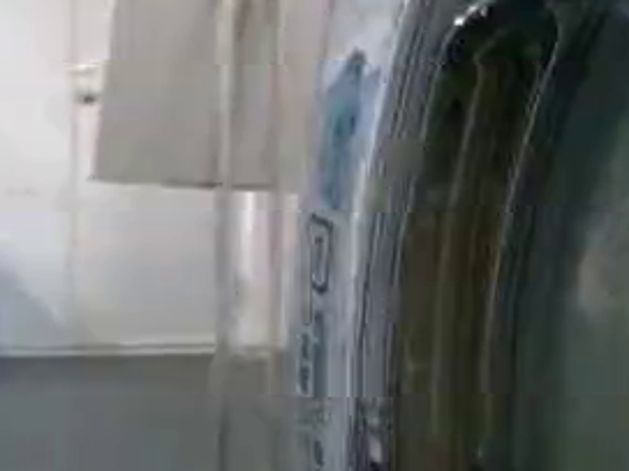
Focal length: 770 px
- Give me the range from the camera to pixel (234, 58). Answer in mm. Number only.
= 1095
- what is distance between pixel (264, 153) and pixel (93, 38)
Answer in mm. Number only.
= 1098
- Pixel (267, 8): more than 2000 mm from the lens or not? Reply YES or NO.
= NO
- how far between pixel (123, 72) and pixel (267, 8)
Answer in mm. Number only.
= 221
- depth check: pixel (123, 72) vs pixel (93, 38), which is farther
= pixel (93, 38)
